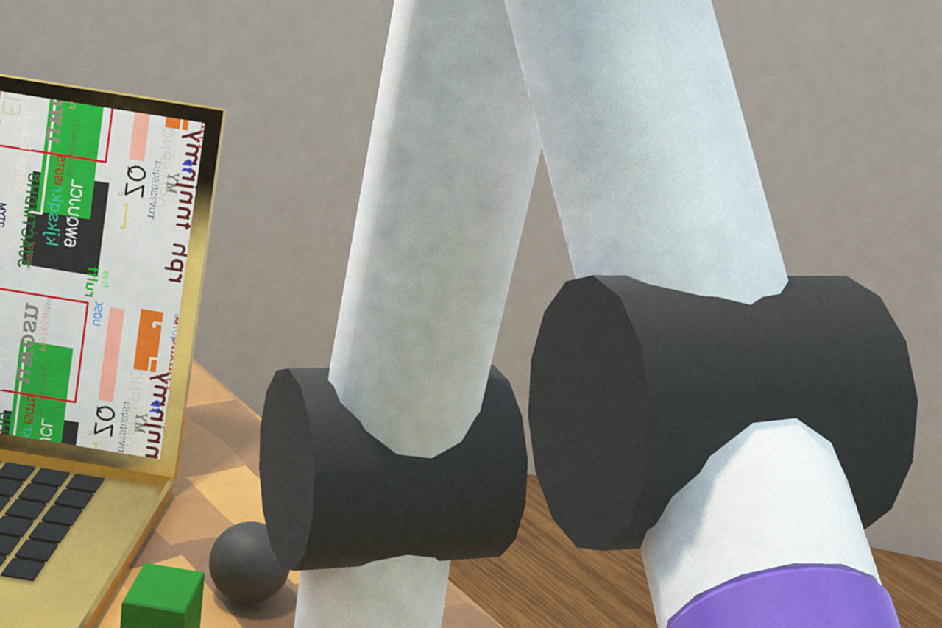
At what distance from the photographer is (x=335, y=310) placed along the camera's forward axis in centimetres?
303.2

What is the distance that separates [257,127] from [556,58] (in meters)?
2.524

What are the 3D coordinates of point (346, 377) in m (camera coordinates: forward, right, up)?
(0.599, -0.046, -0.024)

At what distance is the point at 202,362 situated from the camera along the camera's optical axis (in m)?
3.124

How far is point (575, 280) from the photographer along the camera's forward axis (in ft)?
1.529

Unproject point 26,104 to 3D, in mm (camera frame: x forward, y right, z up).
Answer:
(864, -237, 112)

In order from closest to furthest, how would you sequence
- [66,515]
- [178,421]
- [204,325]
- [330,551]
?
[330,551]
[66,515]
[178,421]
[204,325]

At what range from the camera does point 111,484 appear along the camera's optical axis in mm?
864

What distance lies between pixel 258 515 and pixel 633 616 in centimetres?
181.6

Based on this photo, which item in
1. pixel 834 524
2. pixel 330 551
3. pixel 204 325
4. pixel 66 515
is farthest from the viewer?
pixel 204 325

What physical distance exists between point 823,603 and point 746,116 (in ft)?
7.953

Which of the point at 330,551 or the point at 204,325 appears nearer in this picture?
the point at 330,551

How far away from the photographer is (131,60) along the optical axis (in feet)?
9.697

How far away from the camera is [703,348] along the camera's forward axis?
1.430ft

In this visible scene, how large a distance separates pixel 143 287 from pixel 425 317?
13.29 inches

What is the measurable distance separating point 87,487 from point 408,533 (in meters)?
0.302

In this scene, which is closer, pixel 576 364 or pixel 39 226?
pixel 576 364

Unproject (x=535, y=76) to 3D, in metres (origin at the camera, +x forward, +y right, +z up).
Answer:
(0.481, 0.019, 0.071)

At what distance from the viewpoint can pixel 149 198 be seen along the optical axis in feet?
2.839

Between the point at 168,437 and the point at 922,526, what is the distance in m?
2.298

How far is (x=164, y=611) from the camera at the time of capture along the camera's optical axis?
708 millimetres

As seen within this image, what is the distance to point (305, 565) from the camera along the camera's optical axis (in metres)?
0.612
